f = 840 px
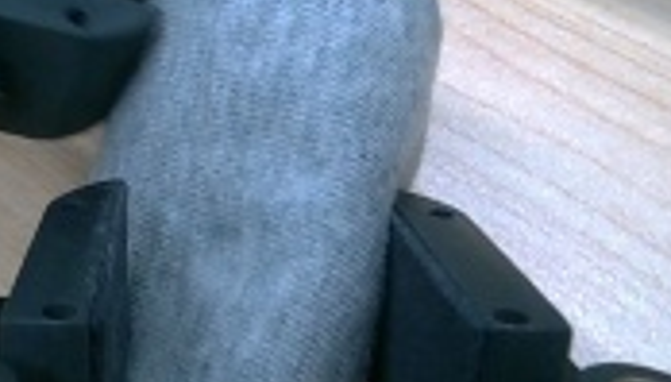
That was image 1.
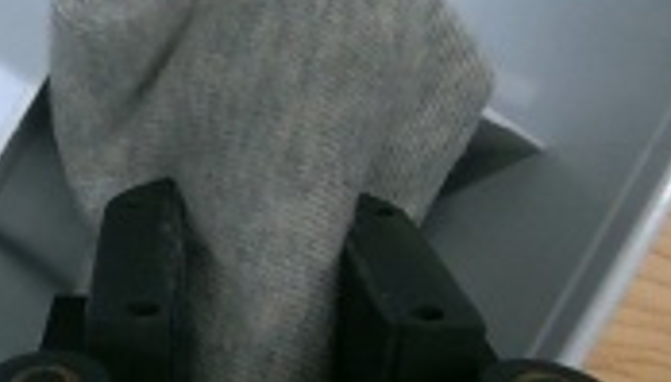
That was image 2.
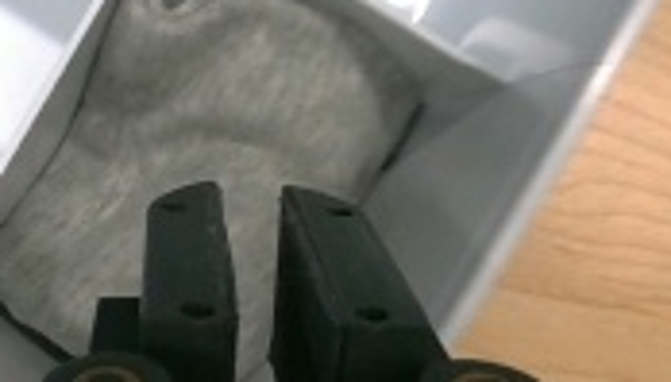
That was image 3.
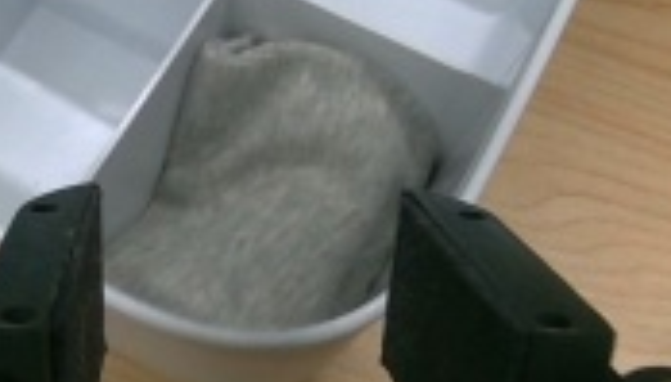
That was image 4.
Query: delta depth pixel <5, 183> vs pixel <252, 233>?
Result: ~2.8 cm
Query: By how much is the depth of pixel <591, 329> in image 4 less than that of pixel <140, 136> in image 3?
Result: 6.9 cm
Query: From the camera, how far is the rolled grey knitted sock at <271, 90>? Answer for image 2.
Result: ~8.6 cm
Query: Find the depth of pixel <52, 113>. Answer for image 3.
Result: ~12.6 cm
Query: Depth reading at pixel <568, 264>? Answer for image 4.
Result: ~22.2 cm
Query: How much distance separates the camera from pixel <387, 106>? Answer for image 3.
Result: ~14.6 cm
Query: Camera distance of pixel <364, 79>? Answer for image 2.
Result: ~8.8 cm
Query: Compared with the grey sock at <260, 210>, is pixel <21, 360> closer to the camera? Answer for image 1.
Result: Yep
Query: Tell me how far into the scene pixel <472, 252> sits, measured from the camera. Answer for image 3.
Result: ~11.3 cm
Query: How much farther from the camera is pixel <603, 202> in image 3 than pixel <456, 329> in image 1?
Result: 12.8 cm
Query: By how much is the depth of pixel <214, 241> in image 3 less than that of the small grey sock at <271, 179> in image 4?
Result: 9.4 cm
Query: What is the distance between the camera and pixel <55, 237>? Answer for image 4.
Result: ~8.5 cm
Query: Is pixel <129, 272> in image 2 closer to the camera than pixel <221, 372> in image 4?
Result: Yep
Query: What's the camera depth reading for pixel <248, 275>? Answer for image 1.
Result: ~8.2 cm
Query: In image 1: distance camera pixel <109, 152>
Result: ~10.3 cm
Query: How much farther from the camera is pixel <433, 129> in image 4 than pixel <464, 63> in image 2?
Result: 9.2 cm
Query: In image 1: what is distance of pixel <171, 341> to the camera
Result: ~8.1 cm
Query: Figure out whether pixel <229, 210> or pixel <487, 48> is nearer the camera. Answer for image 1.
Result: Pixel <229, 210>
